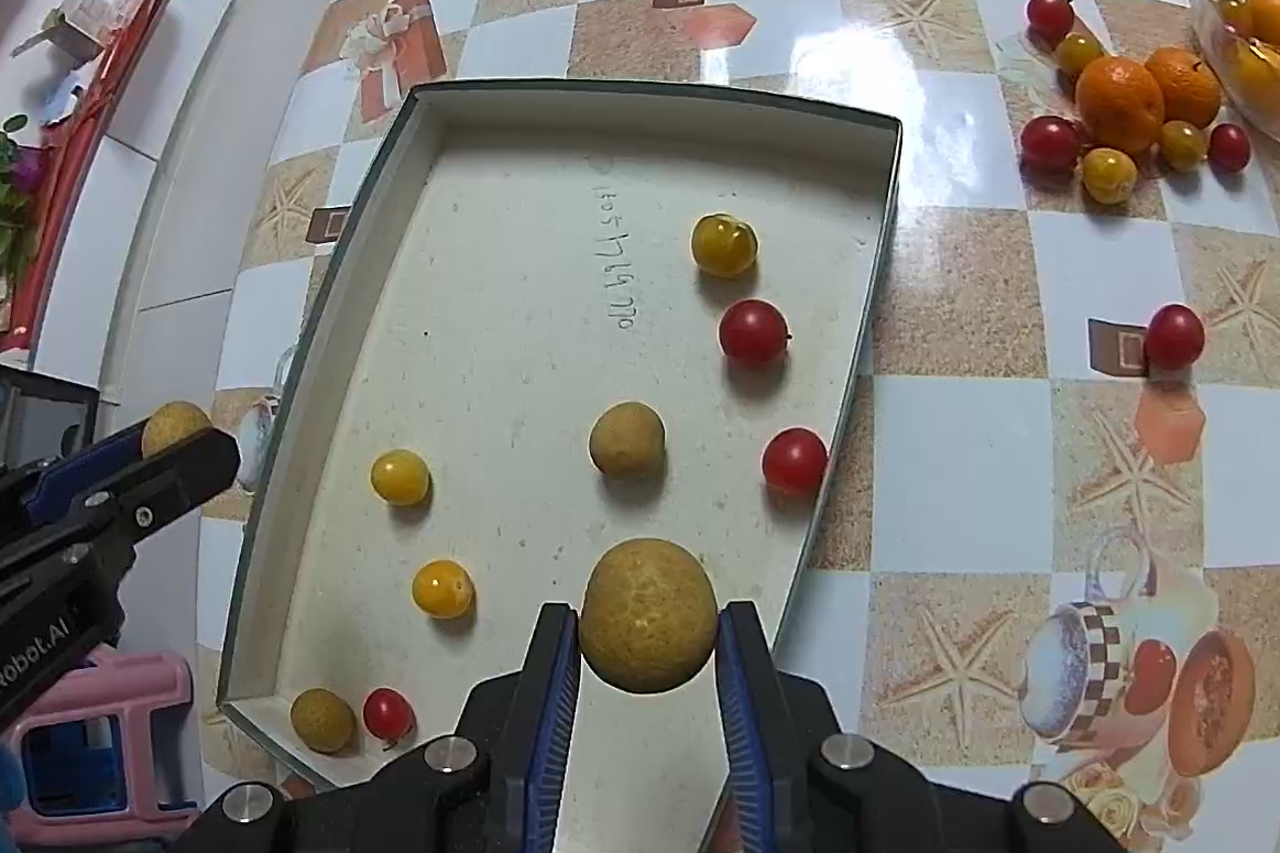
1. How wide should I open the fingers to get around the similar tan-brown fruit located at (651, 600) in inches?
0.9in
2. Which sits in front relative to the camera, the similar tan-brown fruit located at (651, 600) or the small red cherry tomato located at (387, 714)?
the similar tan-brown fruit
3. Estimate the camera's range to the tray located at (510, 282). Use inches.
10.3in
